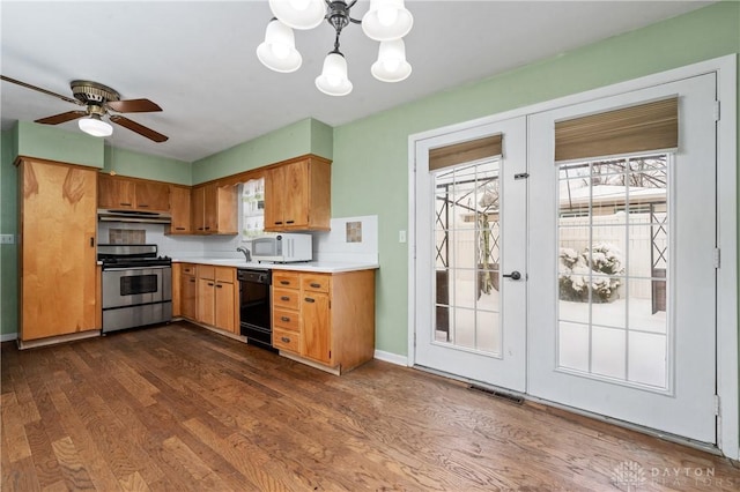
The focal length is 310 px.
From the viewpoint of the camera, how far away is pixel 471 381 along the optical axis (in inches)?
100

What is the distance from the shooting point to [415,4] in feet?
5.66

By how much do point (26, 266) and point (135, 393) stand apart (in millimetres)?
2332

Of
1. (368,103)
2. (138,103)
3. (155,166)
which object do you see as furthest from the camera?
(155,166)

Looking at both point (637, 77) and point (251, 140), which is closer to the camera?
point (637, 77)

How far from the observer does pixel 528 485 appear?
4.83 feet

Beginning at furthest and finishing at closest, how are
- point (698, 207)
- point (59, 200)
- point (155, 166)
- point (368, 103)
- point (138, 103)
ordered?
point (155, 166) > point (59, 200) > point (368, 103) > point (138, 103) > point (698, 207)

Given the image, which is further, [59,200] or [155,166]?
[155,166]

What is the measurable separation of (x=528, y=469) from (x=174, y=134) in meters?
4.56

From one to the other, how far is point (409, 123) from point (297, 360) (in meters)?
2.52

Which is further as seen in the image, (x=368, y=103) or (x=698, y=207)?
(x=368, y=103)

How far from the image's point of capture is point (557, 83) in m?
2.18

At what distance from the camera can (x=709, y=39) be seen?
5.70ft

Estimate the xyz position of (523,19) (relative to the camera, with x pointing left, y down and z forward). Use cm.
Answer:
(-91, -135, 184)

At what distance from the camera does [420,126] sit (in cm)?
283

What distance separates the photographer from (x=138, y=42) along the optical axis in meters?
2.03

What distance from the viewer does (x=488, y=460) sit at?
1648mm

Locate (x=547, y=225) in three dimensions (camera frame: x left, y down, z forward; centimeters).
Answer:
(-127, -14, 222)

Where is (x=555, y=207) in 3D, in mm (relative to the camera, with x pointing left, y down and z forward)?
(-1312, -274, 2189)

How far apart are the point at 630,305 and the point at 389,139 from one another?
2308mm

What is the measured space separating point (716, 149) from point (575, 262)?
0.92m

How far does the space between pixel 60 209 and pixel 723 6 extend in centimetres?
583

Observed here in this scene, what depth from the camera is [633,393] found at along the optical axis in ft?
6.34
